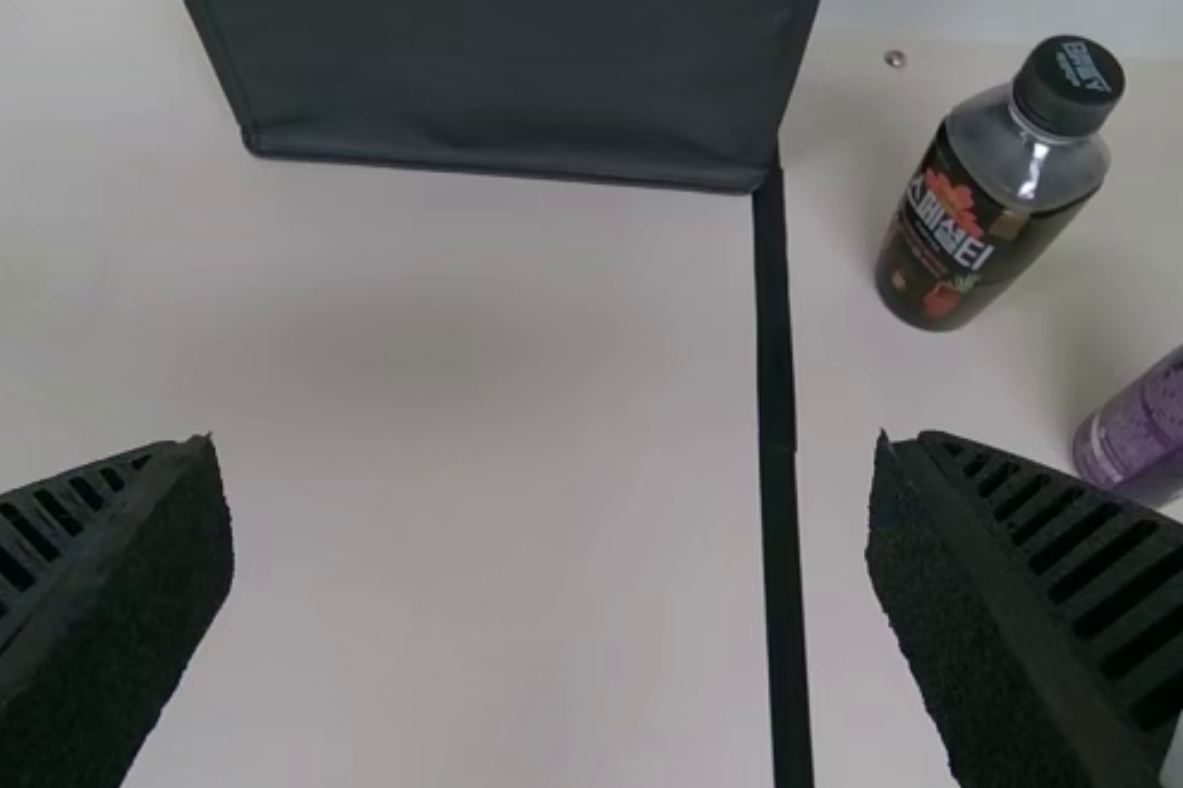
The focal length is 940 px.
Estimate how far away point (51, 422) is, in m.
0.453
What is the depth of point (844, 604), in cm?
44.4
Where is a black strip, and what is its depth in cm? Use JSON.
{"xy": [772, 283], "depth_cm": 51.8}
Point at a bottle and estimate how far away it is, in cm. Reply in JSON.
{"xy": [1016, 161], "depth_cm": 40.2}
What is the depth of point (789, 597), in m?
0.444
